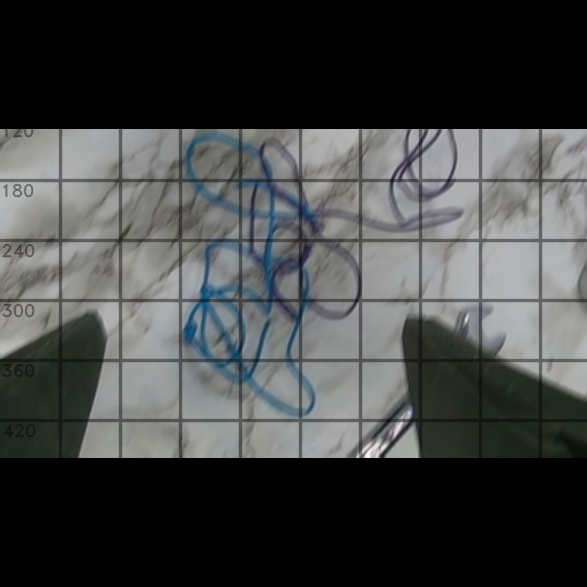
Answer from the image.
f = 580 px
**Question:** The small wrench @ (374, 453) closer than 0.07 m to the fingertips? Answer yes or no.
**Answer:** no

